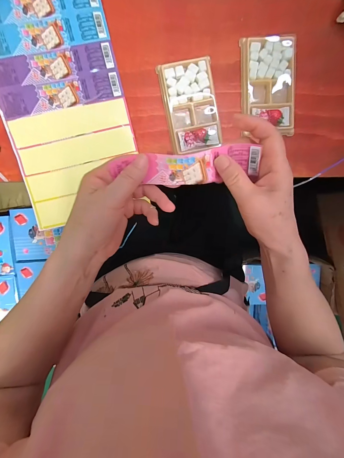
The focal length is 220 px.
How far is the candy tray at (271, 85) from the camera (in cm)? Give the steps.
Endpoints: (286, 35), (286, 136)
True size ≈ 15.0 cm
Size in the image = 136 - 35 = 101 px
Distance = focal length * true size / size in the image = 220 * 15.0 / 101 = 32.7 cm
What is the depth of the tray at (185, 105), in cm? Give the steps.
Endpoints: (181, 61), (197, 151)
True size ≈ 13.6 cm
Size in the image = sqrt((197 - 181)^2 + (151 - 61)^2) = 91 px
Distance = focal length * true size / size in the image = 220 * 13.6 / 91 = 32.9 cm
